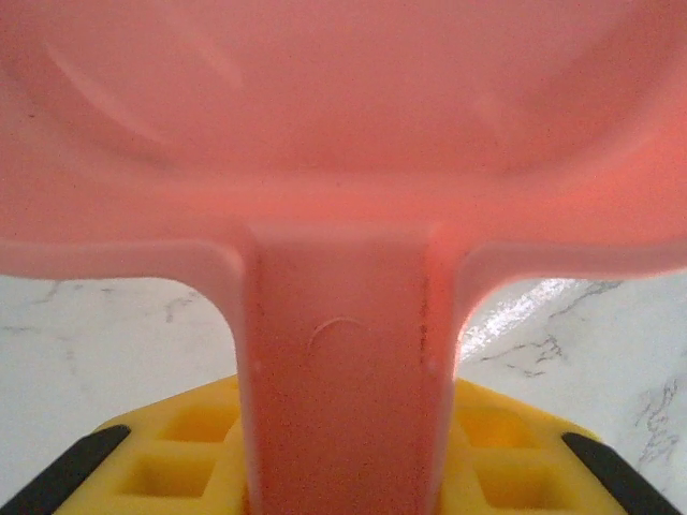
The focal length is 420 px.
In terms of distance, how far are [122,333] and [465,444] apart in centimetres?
13.0

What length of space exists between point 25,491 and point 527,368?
0.479 feet

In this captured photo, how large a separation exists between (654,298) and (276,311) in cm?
14.7

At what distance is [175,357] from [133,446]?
97mm

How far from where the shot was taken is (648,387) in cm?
15.3

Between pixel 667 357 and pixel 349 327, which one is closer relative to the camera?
pixel 349 327

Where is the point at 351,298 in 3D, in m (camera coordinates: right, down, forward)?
(0.001, 0.005, 0.052)

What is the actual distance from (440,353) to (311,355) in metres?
0.016

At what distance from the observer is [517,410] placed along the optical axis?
0.235 feet

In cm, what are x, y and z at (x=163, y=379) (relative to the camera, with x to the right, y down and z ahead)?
(-6.6, 4.6, 15.5)

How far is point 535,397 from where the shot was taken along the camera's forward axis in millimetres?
155

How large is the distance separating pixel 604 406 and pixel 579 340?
0.101 ft

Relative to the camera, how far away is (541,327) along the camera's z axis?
0.146m

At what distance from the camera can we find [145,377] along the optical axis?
154mm

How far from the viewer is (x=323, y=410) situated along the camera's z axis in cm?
5.5

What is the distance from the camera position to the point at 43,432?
0.162m

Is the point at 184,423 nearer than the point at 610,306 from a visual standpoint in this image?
Yes

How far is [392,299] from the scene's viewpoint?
0.171 ft

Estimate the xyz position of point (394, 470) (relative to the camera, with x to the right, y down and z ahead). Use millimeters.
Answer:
(7, 29, 56)

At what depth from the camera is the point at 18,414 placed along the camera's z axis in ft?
0.525

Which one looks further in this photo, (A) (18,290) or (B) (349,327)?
(A) (18,290)
